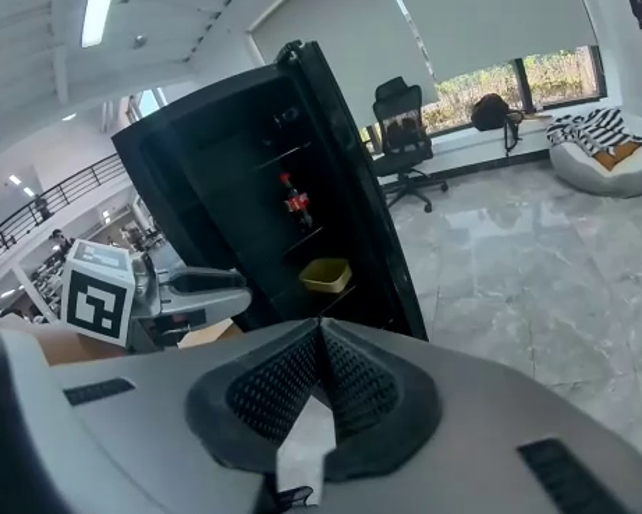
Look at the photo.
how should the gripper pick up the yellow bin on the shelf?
Pinch it gently by the rim and keep it level while drawing it straight out, so it clears the sides of the cabinet.
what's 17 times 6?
102
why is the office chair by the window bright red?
It isn't red, the office chair by the window is black.
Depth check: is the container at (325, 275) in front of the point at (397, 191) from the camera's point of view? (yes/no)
Yes
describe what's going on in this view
A wrist or hand-held camera looks past dark gripper fingers at an open black cabinet with a few items on its shelves, and the view is tilted. A second gripper-like device with a black and white marker cube is on the left. Behind is a bright, open room with a grey tiled floor, an office chair, window blinds and an upper level with a railing.
